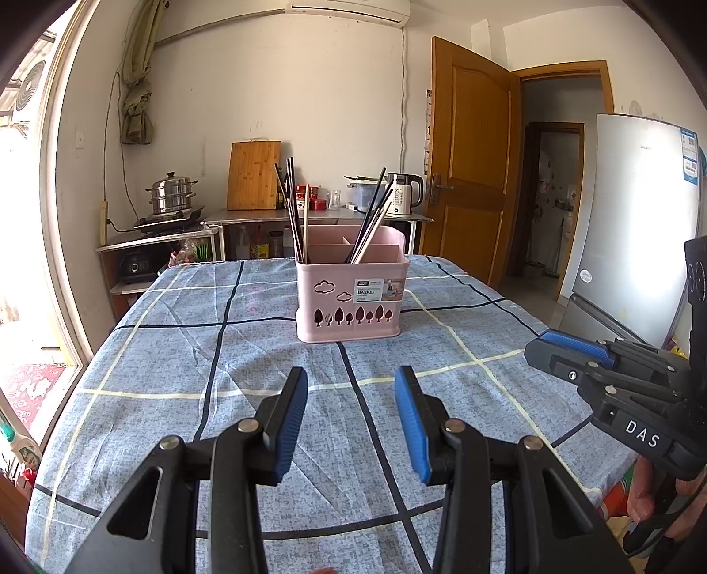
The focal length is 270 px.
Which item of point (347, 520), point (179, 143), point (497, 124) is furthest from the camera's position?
point (497, 124)

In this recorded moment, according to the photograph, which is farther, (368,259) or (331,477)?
(368,259)

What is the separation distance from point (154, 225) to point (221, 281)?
2.986ft

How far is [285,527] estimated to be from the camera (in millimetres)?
139

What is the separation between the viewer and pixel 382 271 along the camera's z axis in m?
0.34

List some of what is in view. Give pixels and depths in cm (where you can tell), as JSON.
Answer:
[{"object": "steamer pot", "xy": [170, 199], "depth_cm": 110.1}, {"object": "wooden door", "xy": [471, 164], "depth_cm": 141.0}, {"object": "pink utensil basket", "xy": [351, 294], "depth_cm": 34.5}, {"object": "fridge", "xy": [636, 230]}, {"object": "blue checked cloth", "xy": [177, 353], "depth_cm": 30.2}]

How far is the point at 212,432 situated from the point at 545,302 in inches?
119.20

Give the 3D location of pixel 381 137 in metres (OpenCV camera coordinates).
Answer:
(0.211, -1.103, 1.548)

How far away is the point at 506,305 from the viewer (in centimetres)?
48.2

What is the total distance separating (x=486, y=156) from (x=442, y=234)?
0.63 meters

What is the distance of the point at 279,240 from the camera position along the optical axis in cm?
157.2

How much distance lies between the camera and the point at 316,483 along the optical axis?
0.18 meters

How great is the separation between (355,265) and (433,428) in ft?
0.87

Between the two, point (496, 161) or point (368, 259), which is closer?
point (368, 259)

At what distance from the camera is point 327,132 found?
1.46 meters

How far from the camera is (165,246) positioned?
1.19m

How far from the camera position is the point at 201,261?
117.2cm

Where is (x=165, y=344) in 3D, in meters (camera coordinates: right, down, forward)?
(-0.257, 0.057, 0.316)
